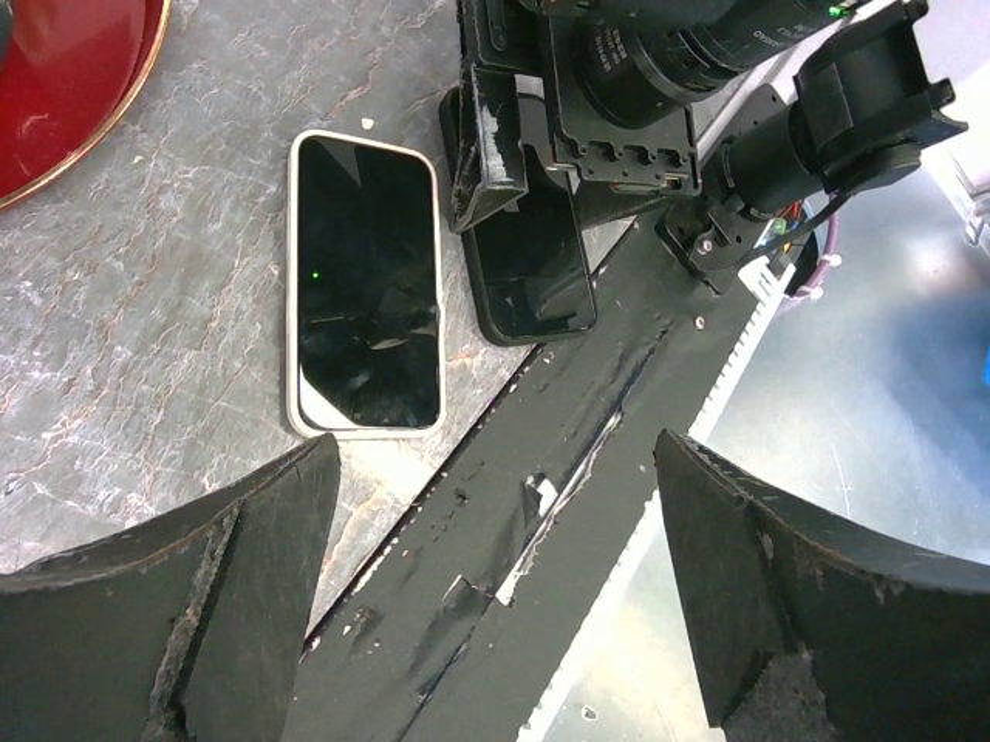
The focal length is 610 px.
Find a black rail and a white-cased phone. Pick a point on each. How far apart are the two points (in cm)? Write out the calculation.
Black rail: pixel (526, 510), depth ≈ 32.5 cm
White-cased phone: pixel (365, 279), depth ≈ 29.4 cm
Difference across the image ≈ 14.3 cm
Depth difference = 32.5 - 29.4 = 3.1 cm
Total distance = √(difference across the image² + depth difference²) = √(14.3² + 3.1²) = 14.6 cm
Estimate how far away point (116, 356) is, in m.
0.25
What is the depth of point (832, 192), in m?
0.38
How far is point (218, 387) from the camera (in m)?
0.27
